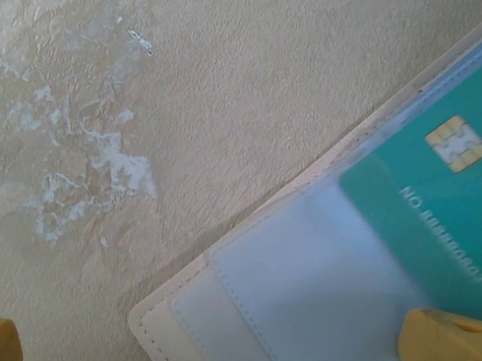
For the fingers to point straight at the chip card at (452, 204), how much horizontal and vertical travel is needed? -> 6.3 cm right / 2.6 cm up
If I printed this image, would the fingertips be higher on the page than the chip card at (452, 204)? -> no
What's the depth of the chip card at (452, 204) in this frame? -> roughly 9.7 cm
